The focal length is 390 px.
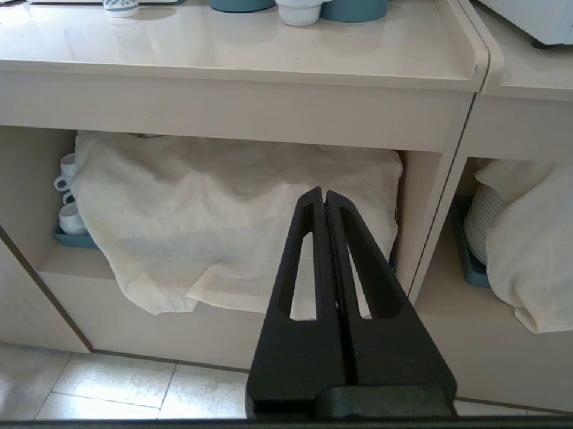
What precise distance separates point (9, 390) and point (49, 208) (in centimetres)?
59.1

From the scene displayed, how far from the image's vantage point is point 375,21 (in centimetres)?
59.4

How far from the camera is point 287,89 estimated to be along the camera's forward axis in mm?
485

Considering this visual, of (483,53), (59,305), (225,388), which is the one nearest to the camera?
(483,53)

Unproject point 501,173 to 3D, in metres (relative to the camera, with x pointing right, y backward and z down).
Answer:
(0.396, -0.712, -0.076)

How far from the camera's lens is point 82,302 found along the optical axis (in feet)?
3.08

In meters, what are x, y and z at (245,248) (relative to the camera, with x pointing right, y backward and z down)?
(-0.086, -0.811, 0.071)

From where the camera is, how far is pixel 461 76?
1.469 ft

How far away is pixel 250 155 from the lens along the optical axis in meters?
0.83

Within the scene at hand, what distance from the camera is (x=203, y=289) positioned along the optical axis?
82.9cm

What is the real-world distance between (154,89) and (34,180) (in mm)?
523

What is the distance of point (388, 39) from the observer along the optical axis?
21.33 inches

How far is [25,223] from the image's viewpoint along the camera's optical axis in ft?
2.75

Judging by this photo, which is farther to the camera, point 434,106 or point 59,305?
point 59,305

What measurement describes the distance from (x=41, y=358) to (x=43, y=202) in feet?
1.82

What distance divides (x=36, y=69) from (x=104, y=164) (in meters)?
0.35

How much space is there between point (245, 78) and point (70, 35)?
0.30m

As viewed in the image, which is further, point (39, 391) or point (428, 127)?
point (39, 391)

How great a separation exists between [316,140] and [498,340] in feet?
1.99

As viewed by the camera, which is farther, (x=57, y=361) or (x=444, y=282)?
(x=57, y=361)

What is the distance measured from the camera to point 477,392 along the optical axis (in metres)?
0.97

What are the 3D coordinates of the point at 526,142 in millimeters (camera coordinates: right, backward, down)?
(303, -487, -91)

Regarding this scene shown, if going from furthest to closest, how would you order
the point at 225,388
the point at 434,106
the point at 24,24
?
1. the point at 225,388
2. the point at 24,24
3. the point at 434,106
